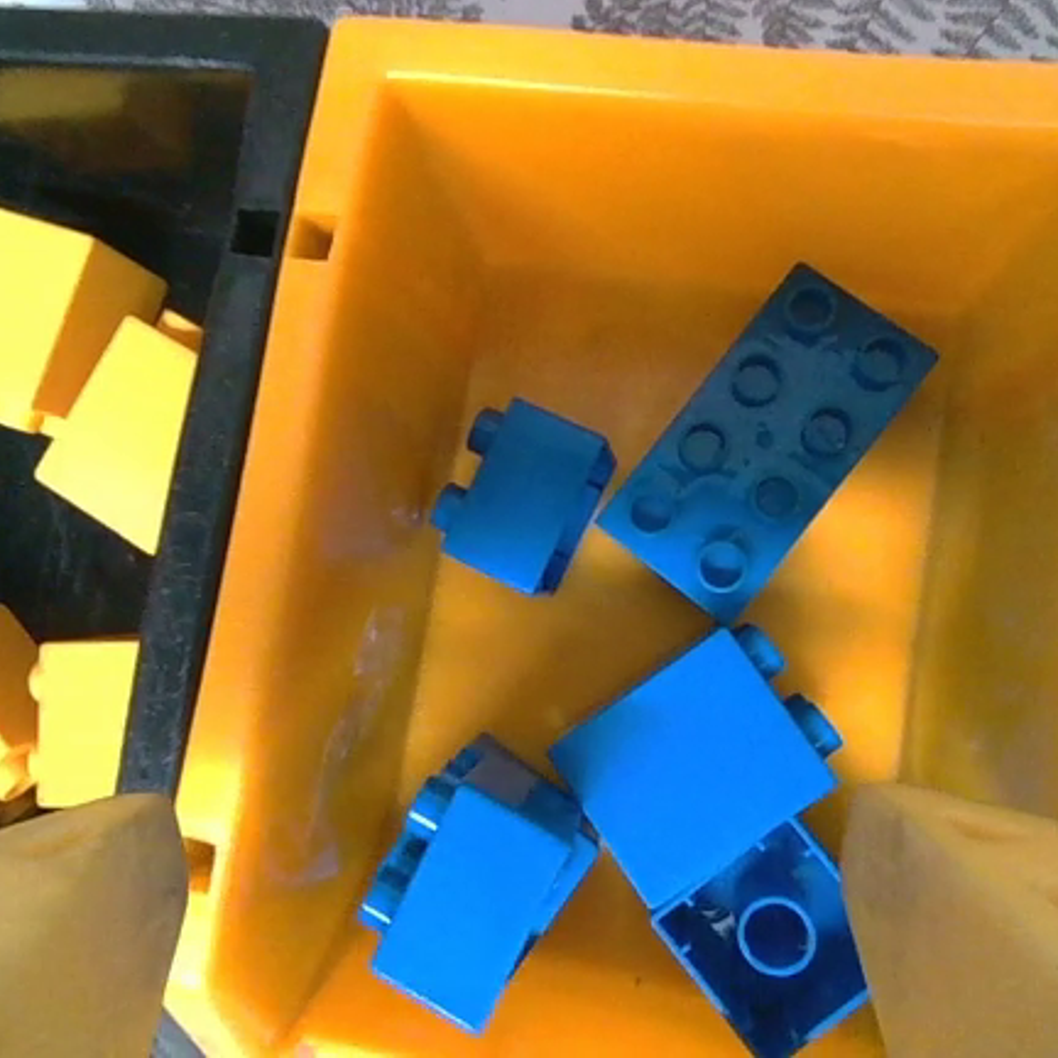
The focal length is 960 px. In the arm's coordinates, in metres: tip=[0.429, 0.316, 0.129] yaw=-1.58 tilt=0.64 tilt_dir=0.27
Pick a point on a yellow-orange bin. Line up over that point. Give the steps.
Yellow-orange bin: pixel (765, 82)
Where the gripper would land: (594, 747)
Error right in the picture ≈ 0.031 m
Error up in the picture ≈ 0.092 m
Picture right, in the arm's axes = (cos(yaw), sin(yaw)) = (cos(-1.58), sin(-1.58)) = (-0.009, -1.000)
Picture up, in the arm's axes = (-sin(yaw), cos(yaw)) = (1.000, -0.009)
Move = error right × picture right + error up × picture up = 0.031 × (-0.009, -1.000) + 0.092 × (1.000, -0.009) = (0.092, -0.032) m
Goal = tip + move = (0.429, 0.316) + (0.092, -0.032) = (0.521, 0.284) m
Length of the move = √(0.092² + (-0.032)²) = 0.097 m
Lined up before moving (within 0.02 m)? 0.097 ≥ 0.02, so no
